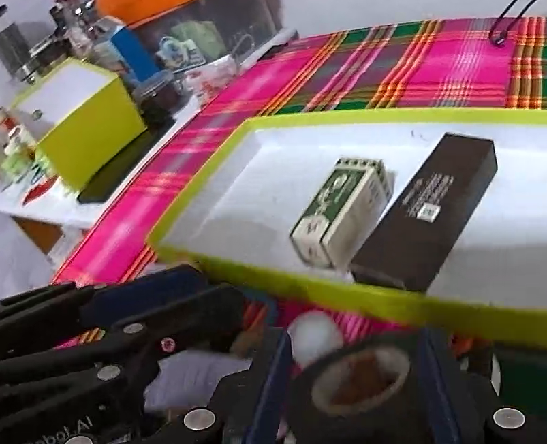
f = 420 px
Assess if the surface at column 139, row 69 is at a larger distance from the camera than the surface at column 327, row 116.
A. No
B. Yes

B.

I want the one farther from the camera, the surface at column 280, row 344 or the surface at column 340, row 438.
A. the surface at column 280, row 344
B. the surface at column 340, row 438

B.

How far does the surface at column 186, row 353 lie from the point of view of this shot?
A. 43.8 cm
B. 20.9 cm

B.

How much distance separates the camera from the surface at column 353, row 341?
A. 19.2 cm
B. 12.0 cm
C. 7.5 cm
D. 30.8 cm

A.

How far is the surface at column 504, row 362 from me, looking through this camera?
A. 16.4 cm
B. 27.7 cm

A.

Estimate the real-world distance between the surface at column 186, row 353 and the surface at column 353, row 341.
A. 35.5 cm
B. 17.5 cm
C. 72.1 cm
D. 8.6 cm

D.

